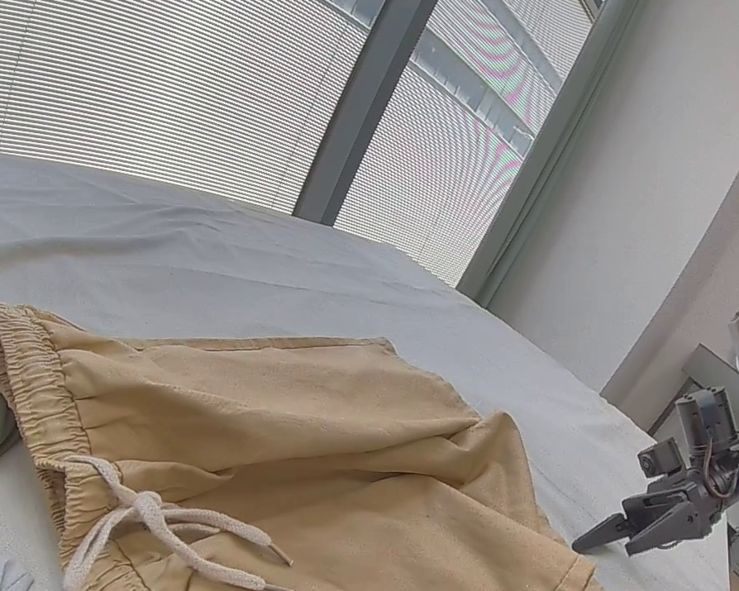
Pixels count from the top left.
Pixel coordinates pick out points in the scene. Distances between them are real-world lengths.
* **d(point (566, 193), point (703, 568)):** 1.91 m
* **point (312, 309) vs point (538, 239) closest:** point (312, 309)
* **depth to point (703, 568):** 0.44 m
* **camera proximity point (377, 319) vs point (445, 234):** point (377, 319)
* **point (566, 193) distance to camera:** 2.08 m
* **distance from camera to point (552, 146):** 2.02 m
